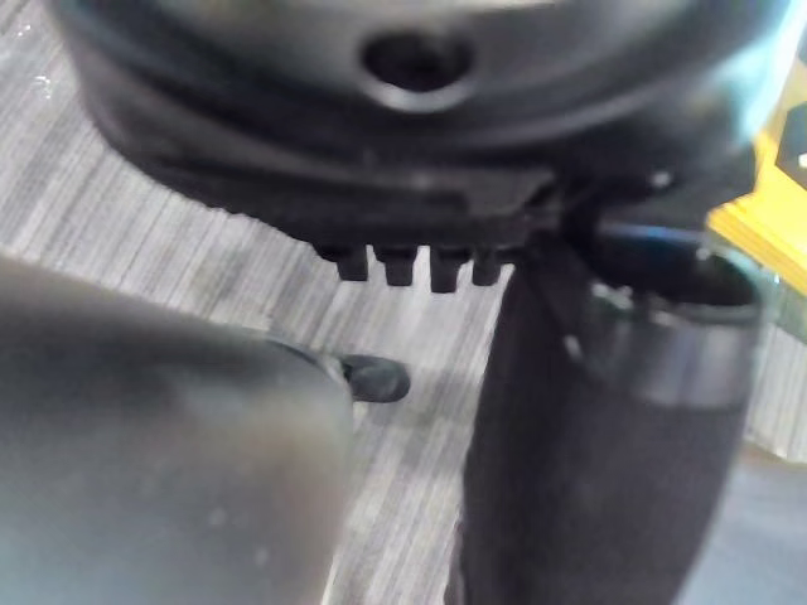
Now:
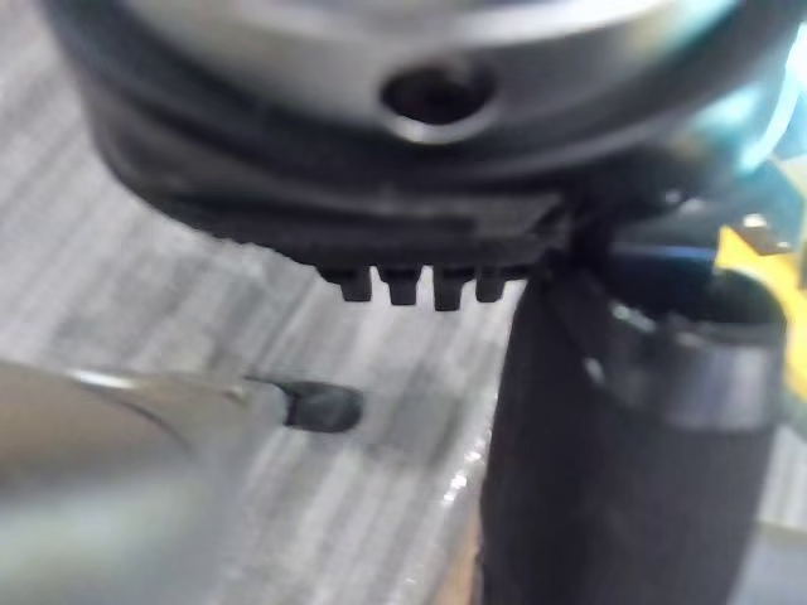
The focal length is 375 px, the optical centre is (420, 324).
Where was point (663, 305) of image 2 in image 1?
on the gripper
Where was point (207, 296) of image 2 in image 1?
[258, 280]
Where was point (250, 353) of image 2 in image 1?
[301, 330]
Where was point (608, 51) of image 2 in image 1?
moved
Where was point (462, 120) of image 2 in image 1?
moved
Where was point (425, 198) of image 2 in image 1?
on the gripper
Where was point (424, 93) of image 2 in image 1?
on the gripper
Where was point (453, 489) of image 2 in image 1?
hidden
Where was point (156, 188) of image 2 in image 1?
on the gripper
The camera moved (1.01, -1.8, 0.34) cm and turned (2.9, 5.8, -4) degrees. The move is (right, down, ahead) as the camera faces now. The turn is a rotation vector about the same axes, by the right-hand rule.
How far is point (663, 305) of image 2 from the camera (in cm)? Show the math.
Match in image 1: it moves with the camera, so can't triangulate
Depth by eye: about 4.1 cm
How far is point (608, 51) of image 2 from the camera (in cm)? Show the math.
Match in image 1: it moved, so can't triangulate
Depth by eye: about 3.8 cm
